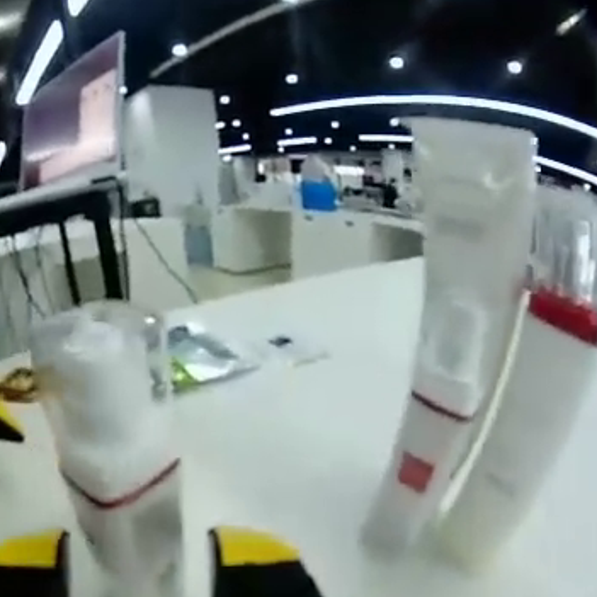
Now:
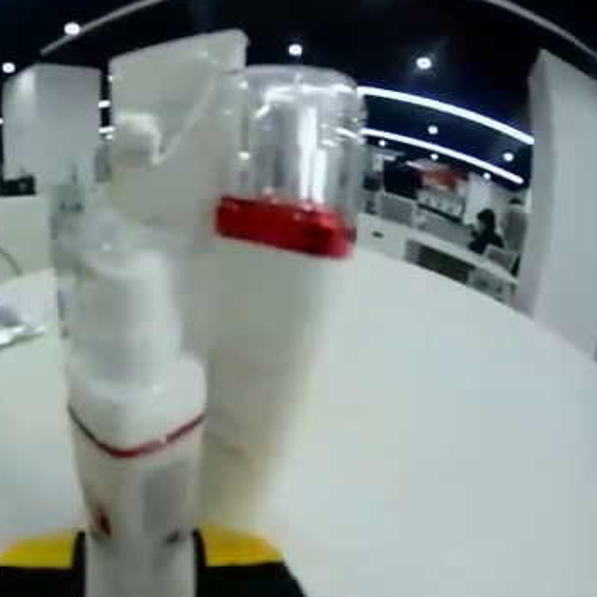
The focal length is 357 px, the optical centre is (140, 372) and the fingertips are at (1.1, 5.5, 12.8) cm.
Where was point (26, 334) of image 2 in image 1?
[242, 367]
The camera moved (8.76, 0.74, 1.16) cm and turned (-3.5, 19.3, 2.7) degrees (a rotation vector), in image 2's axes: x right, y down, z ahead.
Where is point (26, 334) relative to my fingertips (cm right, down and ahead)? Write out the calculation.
Same point in image 1: (242, 367)
Lens distortion: too large to triangulate
Depth ≈ 32.0 cm
Right of the camera ≈ -10.6 cm
Down from the camera ≈ -3.6 cm
From the fingertips = (right, down, depth) - fingertips = (-10.6, -3.6, 32.0) - (1.1, 5.5, 12.8) = (-11.7, -9.1, 19.2) cm
Between the fingers? no
